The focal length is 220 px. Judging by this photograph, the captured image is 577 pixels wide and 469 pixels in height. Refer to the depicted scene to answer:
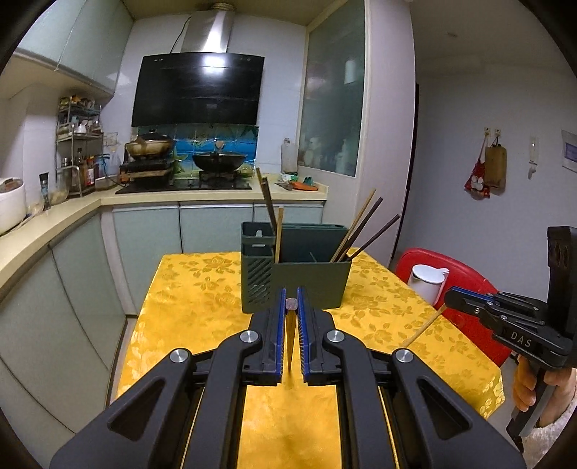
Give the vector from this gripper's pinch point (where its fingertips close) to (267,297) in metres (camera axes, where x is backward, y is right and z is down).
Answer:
(-0.279, -0.040, 0.074)

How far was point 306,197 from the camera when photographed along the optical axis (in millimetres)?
1142

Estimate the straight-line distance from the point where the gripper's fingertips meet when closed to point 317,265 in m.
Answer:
0.274

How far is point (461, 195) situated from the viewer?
60.76 inches

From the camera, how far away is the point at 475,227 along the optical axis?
4.664 feet

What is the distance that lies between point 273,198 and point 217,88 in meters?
0.848

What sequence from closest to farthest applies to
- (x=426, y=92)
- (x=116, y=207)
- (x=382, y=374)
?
1. (x=382, y=374)
2. (x=116, y=207)
3. (x=426, y=92)

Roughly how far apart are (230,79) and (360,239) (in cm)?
125.0

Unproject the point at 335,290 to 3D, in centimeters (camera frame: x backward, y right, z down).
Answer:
(-43.3, 9.5, 10.2)

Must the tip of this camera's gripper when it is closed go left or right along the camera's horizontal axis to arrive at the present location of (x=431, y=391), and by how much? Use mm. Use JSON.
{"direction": "right", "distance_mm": 47}

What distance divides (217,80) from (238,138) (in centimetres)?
45.4

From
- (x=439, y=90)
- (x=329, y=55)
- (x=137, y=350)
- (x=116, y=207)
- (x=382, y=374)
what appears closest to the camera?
(x=382, y=374)

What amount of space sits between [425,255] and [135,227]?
133.7 cm

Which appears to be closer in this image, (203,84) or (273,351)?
(273,351)

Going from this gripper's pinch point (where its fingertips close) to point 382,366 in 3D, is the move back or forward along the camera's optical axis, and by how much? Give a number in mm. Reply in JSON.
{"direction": "back", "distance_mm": 61}

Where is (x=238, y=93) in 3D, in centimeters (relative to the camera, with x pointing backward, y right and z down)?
(-118.7, -31.7, -93.6)

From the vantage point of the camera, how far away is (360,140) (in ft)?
2.814

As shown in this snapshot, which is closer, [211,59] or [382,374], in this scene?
[382,374]

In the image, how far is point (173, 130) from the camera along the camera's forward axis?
1238 mm

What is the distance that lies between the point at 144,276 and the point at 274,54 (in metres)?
1.730

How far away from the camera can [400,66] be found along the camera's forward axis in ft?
2.409

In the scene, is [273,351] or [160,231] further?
[160,231]

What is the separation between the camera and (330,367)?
0.222 feet

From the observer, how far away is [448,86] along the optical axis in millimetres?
1358

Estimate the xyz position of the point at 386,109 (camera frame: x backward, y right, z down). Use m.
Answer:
(-0.807, 0.443, -0.585)

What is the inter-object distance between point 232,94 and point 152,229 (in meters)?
0.963

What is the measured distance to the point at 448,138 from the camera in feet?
5.110
